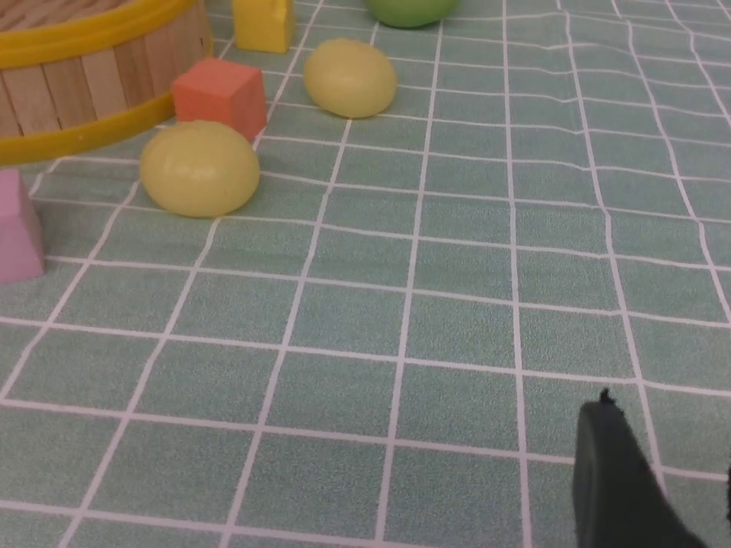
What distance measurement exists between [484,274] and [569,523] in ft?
0.403

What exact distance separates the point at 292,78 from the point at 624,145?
218mm

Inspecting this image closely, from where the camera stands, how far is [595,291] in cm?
30.0

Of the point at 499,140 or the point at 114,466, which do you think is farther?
the point at 499,140

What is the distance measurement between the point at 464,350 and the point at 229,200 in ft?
0.457

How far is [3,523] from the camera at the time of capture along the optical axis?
229 mm

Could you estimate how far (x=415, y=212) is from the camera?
347mm

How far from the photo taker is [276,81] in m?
0.464

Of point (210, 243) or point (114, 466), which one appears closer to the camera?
point (114, 466)

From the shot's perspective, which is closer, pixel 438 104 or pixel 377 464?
pixel 377 464

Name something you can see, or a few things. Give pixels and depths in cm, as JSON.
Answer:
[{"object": "bare tabletop", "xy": [438, 343], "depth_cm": 27.8}]

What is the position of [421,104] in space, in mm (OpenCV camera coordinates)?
(34, -104, 425)

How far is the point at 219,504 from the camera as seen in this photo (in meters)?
0.230

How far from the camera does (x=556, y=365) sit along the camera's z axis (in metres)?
0.267

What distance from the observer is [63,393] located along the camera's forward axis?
26.8 cm

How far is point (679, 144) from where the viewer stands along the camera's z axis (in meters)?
0.397

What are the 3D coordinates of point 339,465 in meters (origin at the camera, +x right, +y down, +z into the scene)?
(-0.009, 0.066, 0.238)

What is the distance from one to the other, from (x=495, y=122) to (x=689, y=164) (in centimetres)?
11.3
